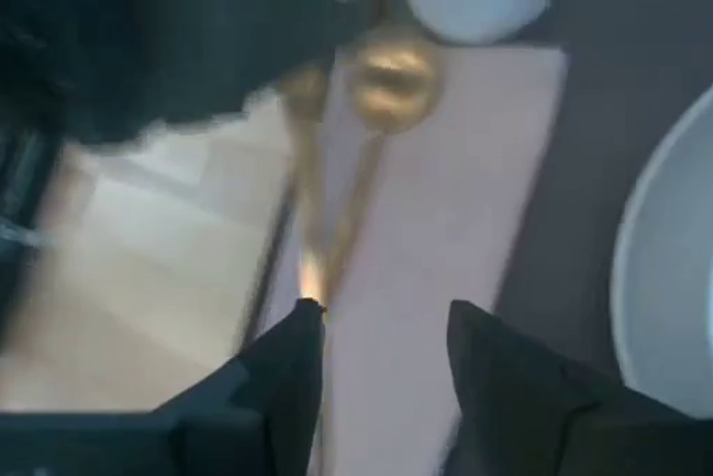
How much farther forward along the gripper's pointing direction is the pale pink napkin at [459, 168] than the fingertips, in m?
Approximately 0.139 m.
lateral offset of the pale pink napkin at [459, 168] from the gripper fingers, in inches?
2.0 in right.
